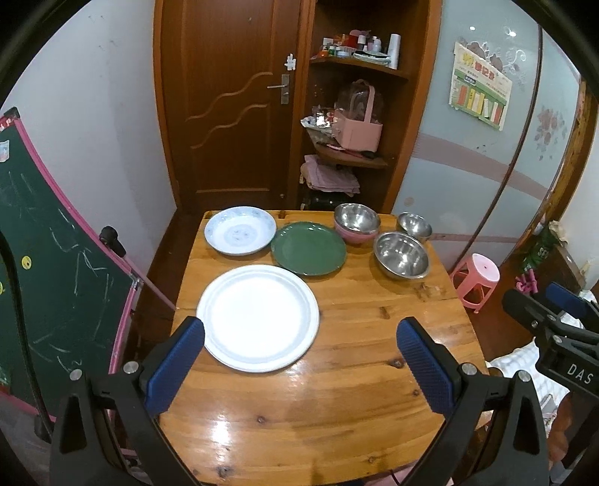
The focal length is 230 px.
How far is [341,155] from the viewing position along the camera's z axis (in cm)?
92.8

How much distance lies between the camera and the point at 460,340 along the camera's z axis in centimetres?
39.4

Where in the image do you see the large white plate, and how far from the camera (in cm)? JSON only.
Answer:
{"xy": [257, 317], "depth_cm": 41.9}

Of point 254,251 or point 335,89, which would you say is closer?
point 254,251

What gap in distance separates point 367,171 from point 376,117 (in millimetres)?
310

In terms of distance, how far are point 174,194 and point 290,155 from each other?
2.965 ft

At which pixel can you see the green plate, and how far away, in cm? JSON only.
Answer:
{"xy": [308, 248], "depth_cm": 55.8}

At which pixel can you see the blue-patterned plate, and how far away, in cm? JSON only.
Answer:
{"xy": [240, 230], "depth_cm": 58.5}

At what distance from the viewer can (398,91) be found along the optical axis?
728mm

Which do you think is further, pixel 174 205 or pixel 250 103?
pixel 174 205

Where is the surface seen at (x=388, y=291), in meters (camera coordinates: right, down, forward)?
(0.202, 0.109, 0.488)

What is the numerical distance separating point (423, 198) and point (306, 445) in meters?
1.08

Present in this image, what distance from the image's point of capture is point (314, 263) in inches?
20.64

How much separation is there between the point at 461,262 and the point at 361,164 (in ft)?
3.39

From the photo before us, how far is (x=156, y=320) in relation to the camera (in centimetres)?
102.3

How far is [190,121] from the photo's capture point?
1.20 metres

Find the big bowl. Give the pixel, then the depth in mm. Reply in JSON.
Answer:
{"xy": [402, 253], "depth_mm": 552}

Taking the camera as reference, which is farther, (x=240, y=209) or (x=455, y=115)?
(x=455, y=115)

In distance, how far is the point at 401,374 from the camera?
0.35 m

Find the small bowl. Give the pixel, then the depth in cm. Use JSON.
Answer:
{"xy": [414, 225], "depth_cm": 61.2}

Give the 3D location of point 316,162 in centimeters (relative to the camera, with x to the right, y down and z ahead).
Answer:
(10.1, -48.4, 132.1)

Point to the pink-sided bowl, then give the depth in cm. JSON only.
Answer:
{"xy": [357, 222], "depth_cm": 59.9}

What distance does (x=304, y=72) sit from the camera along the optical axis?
3.481ft
